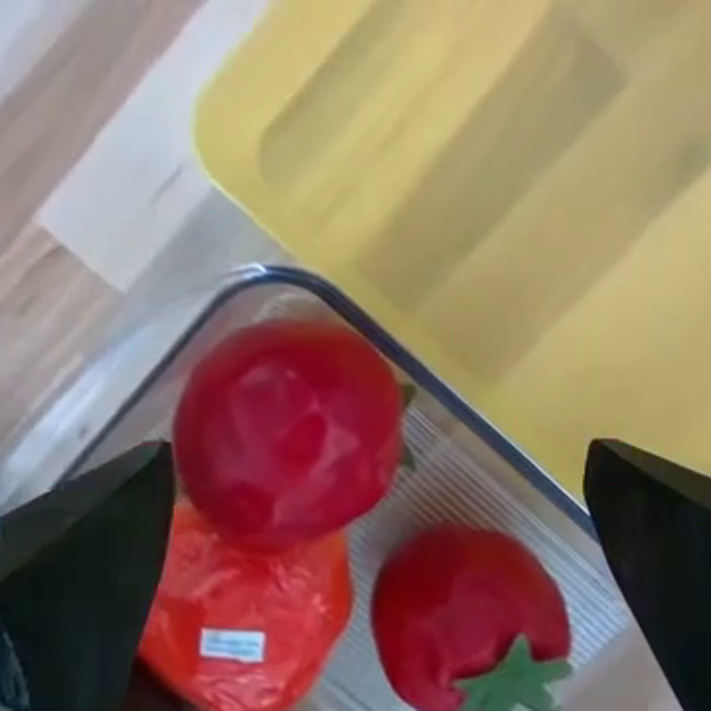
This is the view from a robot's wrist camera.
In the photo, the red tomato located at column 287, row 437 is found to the left of the gripper.
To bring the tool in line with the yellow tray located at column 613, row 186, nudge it right.
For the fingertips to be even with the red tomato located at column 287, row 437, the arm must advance 5.4 cm.
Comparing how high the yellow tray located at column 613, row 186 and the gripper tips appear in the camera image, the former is higher.
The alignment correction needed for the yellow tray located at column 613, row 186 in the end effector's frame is 9.6 cm right and 3.6 cm up.
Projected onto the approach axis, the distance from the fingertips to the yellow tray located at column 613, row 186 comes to 14.6 cm.
